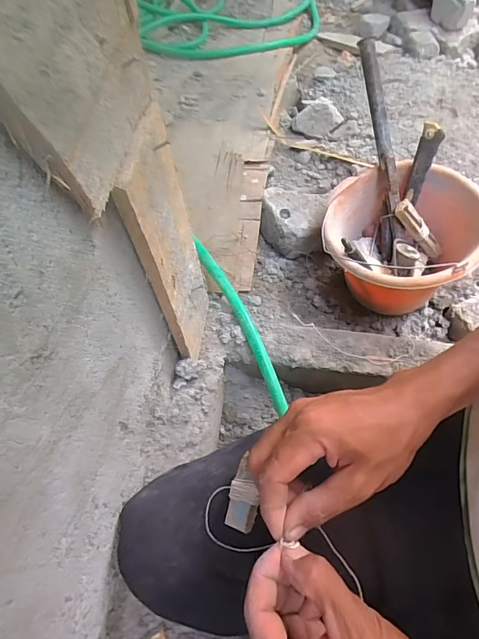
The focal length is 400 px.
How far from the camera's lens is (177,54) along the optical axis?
1.068 meters

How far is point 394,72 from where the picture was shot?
985 mm

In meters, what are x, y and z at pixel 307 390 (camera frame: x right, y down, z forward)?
(0.121, 0.128, 0.723)

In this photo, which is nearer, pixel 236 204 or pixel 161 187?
pixel 161 187

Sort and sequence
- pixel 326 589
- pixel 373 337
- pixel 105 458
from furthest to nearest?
1. pixel 373 337
2. pixel 105 458
3. pixel 326 589

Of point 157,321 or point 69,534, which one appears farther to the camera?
point 157,321

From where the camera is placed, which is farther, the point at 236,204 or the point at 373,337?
the point at 236,204

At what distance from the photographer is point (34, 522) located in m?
0.269

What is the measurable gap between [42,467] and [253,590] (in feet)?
0.517

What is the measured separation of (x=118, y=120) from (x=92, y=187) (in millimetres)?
63

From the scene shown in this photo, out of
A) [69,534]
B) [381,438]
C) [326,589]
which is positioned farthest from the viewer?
[69,534]

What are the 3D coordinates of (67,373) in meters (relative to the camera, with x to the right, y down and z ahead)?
(-0.123, 0.039, 0.289)

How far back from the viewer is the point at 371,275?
1.897 ft

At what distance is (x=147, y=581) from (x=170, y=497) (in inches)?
2.96

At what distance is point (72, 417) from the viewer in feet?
0.994

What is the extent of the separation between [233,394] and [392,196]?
42.5 cm

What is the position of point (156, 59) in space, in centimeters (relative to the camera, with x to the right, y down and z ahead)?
(-21.8, -68.7, 106.7)

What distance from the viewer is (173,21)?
3.784 feet

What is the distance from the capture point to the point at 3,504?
9.19 inches

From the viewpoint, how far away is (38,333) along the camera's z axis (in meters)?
0.250

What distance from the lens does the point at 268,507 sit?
0.269 m

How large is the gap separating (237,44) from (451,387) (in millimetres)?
1151

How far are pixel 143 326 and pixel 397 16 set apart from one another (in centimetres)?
123.1
